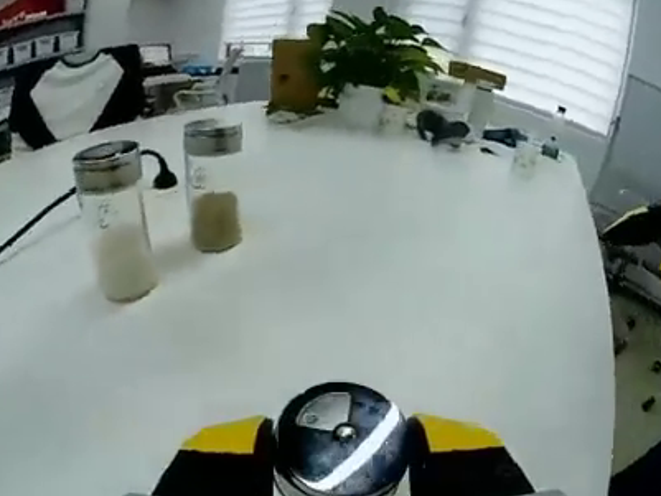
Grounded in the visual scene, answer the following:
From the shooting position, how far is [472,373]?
225 millimetres

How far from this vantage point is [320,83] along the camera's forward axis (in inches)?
34.37

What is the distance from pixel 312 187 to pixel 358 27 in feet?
2.05

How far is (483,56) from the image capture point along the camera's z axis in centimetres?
196.6

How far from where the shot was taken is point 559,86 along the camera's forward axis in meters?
1.72

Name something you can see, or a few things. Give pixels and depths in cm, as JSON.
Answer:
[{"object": "potted plant", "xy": [371, 53], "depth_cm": 79.9}, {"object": "brown-powder jar", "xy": [211, 185], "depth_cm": 29.6}, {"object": "seasoning bottle", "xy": [338, 447], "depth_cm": 9.1}, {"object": "white-powder jar", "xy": [116, 221], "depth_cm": 21.6}, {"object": "white counter", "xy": [383, 287], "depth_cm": 30.7}]

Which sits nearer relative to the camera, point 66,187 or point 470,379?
point 470,379

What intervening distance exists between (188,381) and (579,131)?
229.1 cm

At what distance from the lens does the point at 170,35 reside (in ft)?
12.95

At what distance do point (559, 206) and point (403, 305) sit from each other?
0.55 metres

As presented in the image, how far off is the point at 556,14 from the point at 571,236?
2138 millimetres

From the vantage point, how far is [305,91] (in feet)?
3.18

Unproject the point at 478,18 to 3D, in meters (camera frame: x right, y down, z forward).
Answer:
(1.003, -1.618, 1.870)

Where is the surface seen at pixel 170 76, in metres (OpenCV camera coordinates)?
(-1.395, -1.501, 2.526)

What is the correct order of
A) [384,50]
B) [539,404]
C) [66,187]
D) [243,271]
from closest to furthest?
[539,404] < [243,271] < [66,187] < [384,50]

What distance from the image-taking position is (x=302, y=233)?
1.238 feet

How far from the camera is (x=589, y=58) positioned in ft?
4.95

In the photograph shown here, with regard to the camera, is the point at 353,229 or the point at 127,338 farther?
the point at 353,229
